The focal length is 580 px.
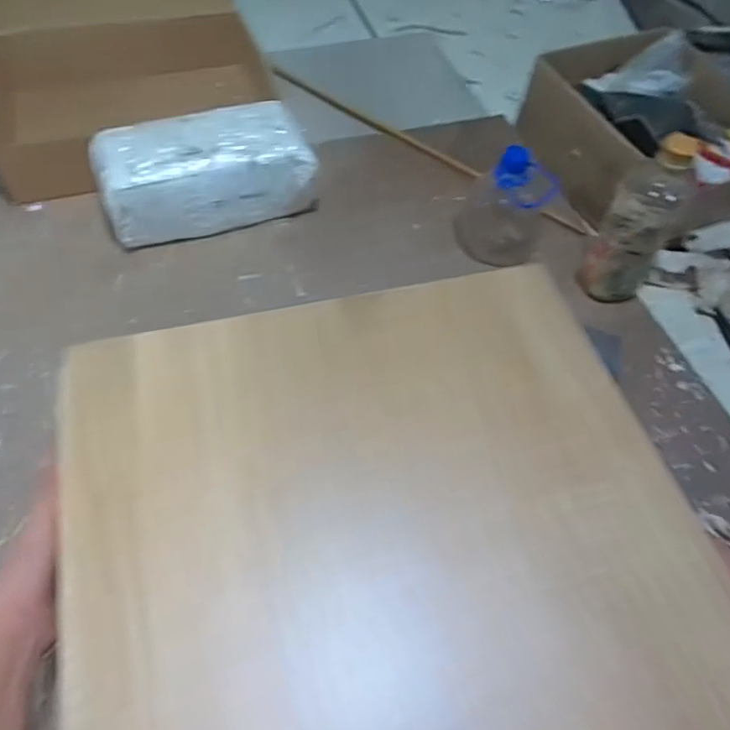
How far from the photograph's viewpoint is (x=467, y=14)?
1161 millimetres

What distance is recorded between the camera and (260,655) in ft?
1.060

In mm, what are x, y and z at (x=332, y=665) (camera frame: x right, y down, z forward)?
(-18, 169, 324)

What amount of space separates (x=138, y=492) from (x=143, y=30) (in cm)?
75.0

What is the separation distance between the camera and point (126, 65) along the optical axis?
33.47 inches

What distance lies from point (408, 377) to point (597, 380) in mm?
148

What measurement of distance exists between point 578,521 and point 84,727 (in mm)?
312

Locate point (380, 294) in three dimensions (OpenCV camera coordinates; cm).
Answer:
(1.3, -6.0, 48.4)

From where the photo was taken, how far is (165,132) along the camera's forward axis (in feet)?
2.174

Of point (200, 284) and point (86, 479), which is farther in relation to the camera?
point (200, 284)

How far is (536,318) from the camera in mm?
473

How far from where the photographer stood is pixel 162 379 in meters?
0.427

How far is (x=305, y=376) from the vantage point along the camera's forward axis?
0.451 metres

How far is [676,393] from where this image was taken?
63.1 centimetres

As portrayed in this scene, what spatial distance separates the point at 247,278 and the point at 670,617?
0.551 metres

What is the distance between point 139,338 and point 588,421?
345mm

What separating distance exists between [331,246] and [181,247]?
20.9cm

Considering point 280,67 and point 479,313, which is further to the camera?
point 280,67

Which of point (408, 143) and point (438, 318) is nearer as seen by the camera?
point (438, 318)

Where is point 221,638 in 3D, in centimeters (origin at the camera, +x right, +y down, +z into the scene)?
(-8.1, 15.5, 32.7)

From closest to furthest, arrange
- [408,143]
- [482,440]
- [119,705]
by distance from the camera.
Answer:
1. [119,705]
2. [482,440]
3. [408,143]

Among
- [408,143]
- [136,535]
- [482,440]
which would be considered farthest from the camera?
[408,143]

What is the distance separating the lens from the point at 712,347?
2.276 feet
